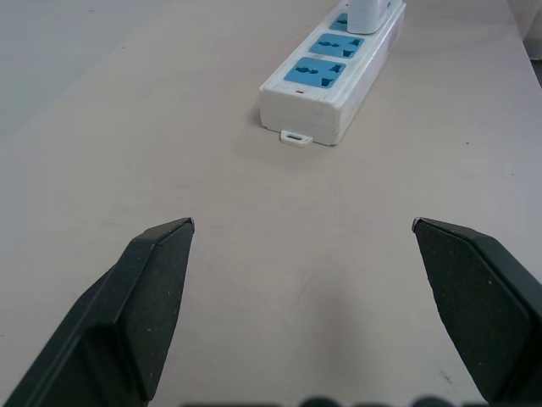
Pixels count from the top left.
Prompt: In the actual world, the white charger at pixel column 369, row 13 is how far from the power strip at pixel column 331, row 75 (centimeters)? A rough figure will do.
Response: 6 centimetres.

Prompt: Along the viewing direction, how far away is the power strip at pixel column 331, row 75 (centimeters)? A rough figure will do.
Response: 21 centimetres.

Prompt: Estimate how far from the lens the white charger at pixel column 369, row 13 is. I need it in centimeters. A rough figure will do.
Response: 23 centimetres.

